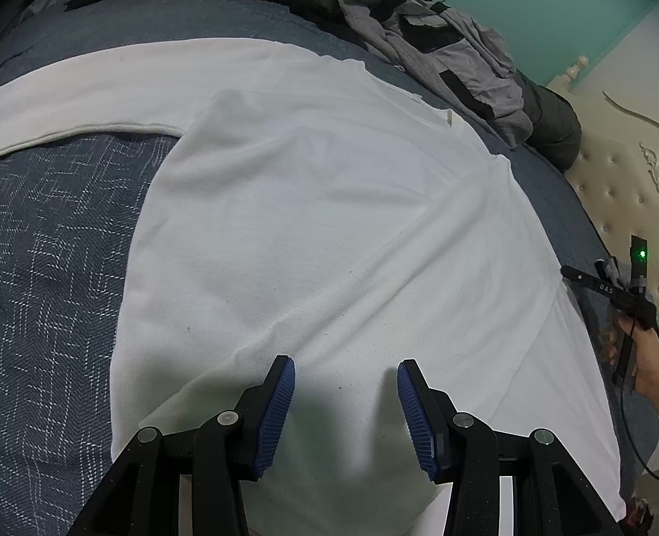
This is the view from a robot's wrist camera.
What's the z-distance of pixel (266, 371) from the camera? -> About 99 millimeters from the camera.
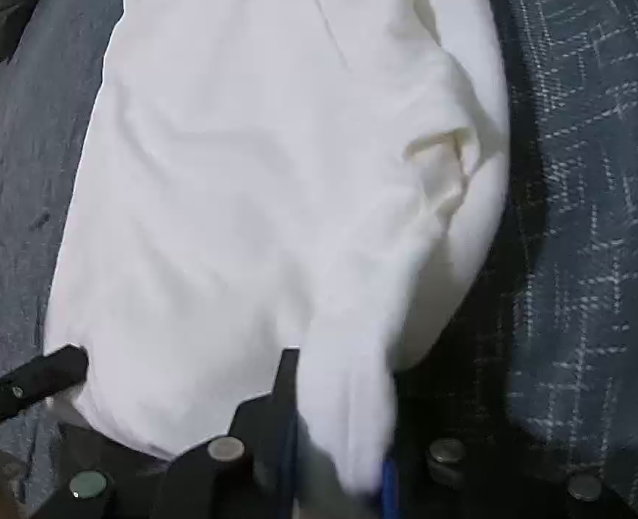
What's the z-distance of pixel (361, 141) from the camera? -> About 134 millimeters from the camera.
